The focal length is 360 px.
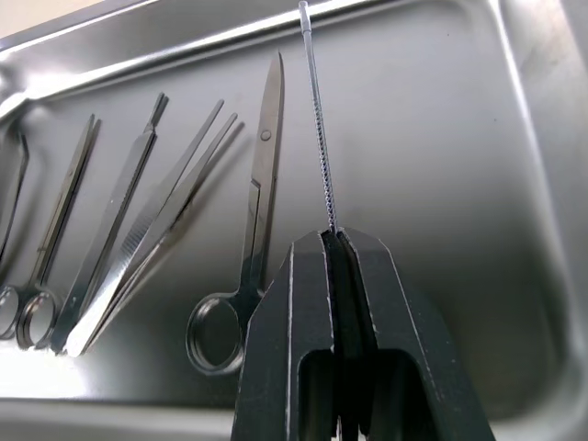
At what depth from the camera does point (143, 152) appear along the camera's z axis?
172 millimetres

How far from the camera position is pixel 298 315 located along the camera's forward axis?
2.44 inches

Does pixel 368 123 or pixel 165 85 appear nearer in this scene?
pixel 368 123

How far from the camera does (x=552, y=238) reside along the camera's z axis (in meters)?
0.10

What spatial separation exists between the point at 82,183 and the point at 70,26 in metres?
0.08

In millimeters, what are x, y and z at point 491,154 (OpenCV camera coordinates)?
(65, -20, 120)

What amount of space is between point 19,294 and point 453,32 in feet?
0.73

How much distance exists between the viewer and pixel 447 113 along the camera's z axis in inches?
5.12

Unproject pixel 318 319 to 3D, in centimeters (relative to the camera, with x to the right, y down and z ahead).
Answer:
(0.4, 1.8, 6.1)

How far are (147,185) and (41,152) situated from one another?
0.292 ft

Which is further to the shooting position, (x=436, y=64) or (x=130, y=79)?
(x=130, y=79)

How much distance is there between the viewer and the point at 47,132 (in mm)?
210

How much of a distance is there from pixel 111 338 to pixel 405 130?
5.42 inches

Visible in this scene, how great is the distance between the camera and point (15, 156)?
0.20m

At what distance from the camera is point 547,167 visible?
0.11 meters

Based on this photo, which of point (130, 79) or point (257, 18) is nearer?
point (257, 18)

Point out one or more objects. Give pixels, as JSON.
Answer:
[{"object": "thin ridged probe", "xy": [318, 129]}]

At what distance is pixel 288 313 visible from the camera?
6.3 cm
